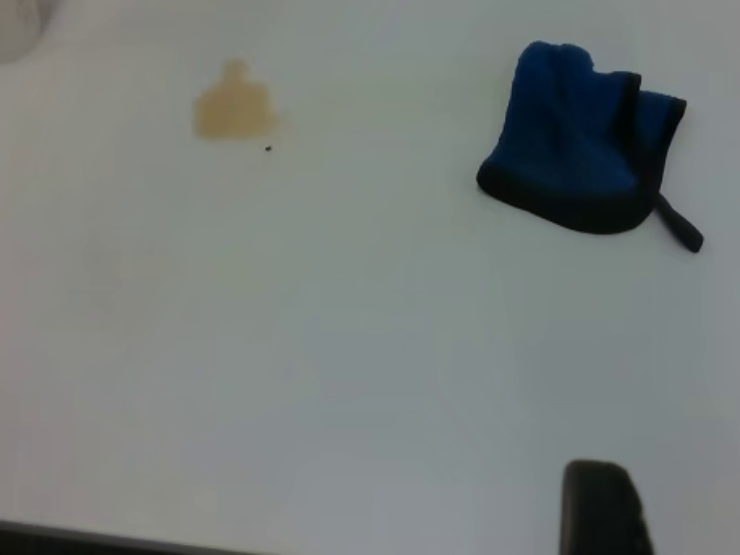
Prompt: How far off is the point at (517, 173) from the point at (169, 457)?
a) 24.6 cm b) 47.3 cm
Response: a)

Prompt: What is the depth value of the point at (169, 457)?
a) 108.5 cm b) 23.5 cm c) 50.4 cm
Response: c)

Prompt: The point at (204, 42) — depth?
a) 65.3 cm b) 33.6 cm
Response: a)

